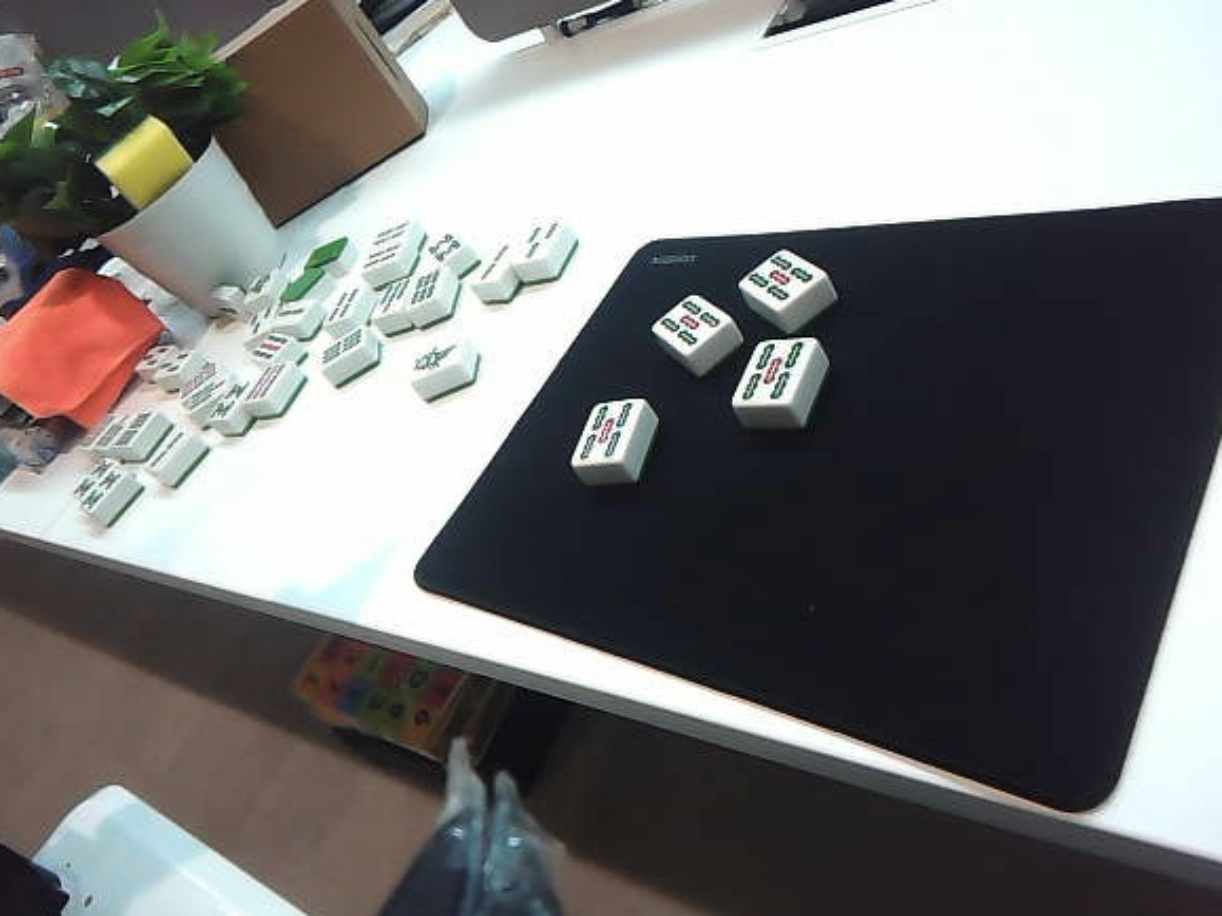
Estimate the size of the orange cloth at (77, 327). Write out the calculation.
Actual size ≈ 16.7 cm
Edge pixels: (21, 408), (112, 278)
Size in pixels = √((112 − 21)² + (408 − 278)²) = 159 px
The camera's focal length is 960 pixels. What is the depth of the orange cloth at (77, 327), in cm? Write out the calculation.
Depth = focal length × actual size / size in pixels = 960 × 16.7 / 159 = 100.8 cm
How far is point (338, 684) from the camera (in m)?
1.452
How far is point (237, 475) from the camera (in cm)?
76.5
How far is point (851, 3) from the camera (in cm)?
75.3
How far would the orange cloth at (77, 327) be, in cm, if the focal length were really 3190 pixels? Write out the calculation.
Depth = focal length × actual size / size in pixels = 3190 × 16.7 / 159 = 335.1 cm
